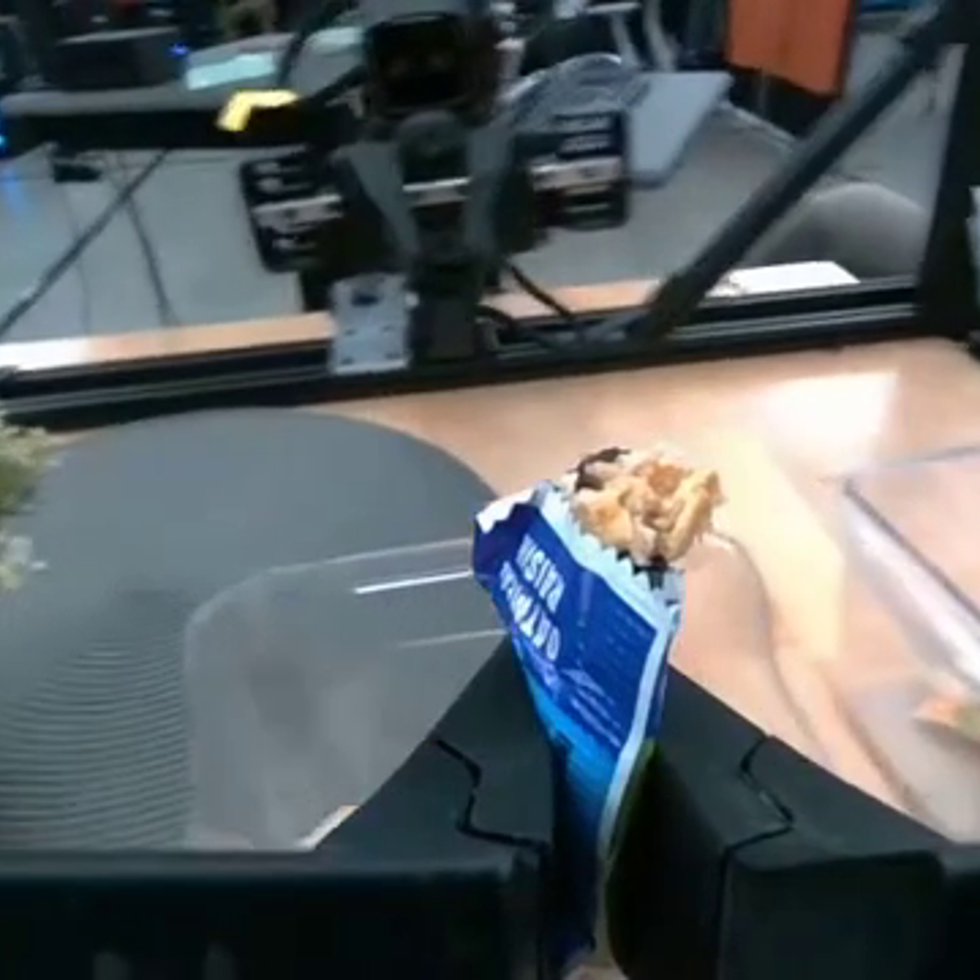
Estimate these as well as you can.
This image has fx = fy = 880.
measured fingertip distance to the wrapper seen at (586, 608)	1.2 in
